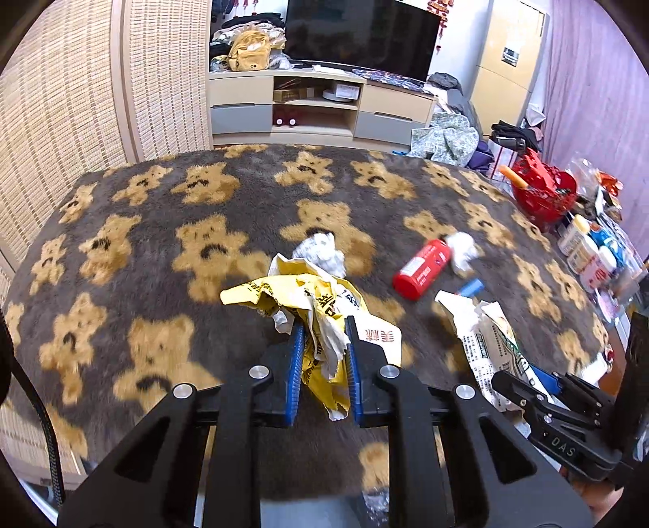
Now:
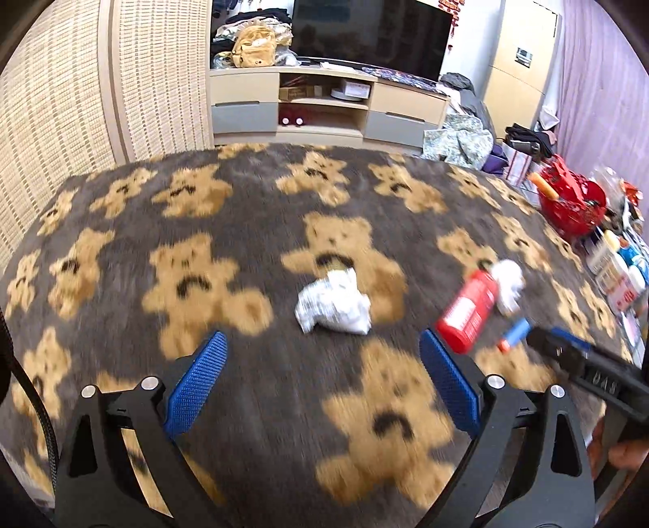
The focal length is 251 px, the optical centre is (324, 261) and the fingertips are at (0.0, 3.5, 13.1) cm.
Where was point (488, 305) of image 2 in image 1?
[440, 263]
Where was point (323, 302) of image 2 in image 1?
[310, 254]
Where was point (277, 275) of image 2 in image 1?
[277, 243]
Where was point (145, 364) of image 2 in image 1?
[176, 307]
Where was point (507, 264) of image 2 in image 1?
[461, 235]
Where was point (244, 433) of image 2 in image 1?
[254, 352]
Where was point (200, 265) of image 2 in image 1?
[218, 237]
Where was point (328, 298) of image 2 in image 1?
[313, 251]
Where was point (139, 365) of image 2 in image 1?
[171, 309]
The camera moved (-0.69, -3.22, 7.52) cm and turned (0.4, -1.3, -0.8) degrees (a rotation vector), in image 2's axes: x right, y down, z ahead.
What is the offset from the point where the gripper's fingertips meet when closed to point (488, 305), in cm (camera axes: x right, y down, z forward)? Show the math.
Same point in image 1: (440, 263)
Lens distortion: too large to triangulate
Depth by eye ≈ 19.0 cm
Right of the camera ≈ 14.9 cm
Down from the camera ≈ 4.0 cm
From the fingertips = (right, down, depth) − fingertips = (14.9, 4.0, 19.0) − (0.0, 3.5, 13.1) = (14.9, 0.5, 5.9) cm
Between the fingers? no
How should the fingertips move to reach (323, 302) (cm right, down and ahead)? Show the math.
Same point in image 1: (310, 254)
Lens distortion: small
Corrected for the turn = (310, 254) rotated by (-0.4, 1.3, 0.8) degrees = (316, 256)
Parallax in y = 256 − 302 = -46 px
Pixels from centre = 256 − 261 = -5 px
Depth = (focal length × move down − pixels from centre × move ahead) ÷ parallax = (251 × (-3.22) − (-5) × 7.52) ÷ (-46) = (-808.22 − (-37.6)) ÷ (-46) = -770.62 ÷ (-46) = 16.8 cm
Right of the camera = (x − centre x) × depth ÷ focal length = (323 − 324) × 16.8 ÷ 251 = -0.1 cm
Down from the camera = (y − centre y) × depth ÷ focal length = (302 − 261) × 16.8 ÷ 251 = 2.7 cm
From the fingertips = (right, down, depth) − fingertips = (-0.1, 2.7, 16.8) − (0.0, 3.5, 13.1) = (-0.1, -0.8, 3.7) cm
Between the fingers? no
